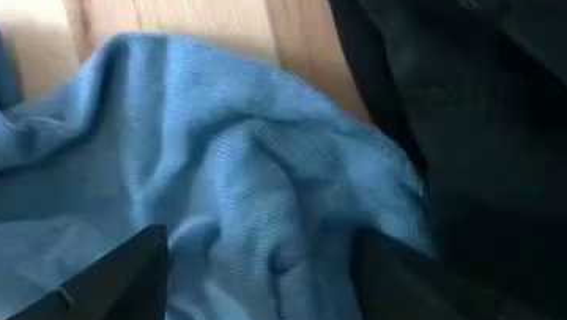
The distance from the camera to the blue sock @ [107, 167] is 0.110 m.
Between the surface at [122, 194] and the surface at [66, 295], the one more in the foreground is the surface at [66, 295].
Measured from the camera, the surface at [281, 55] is 0.102 m away.
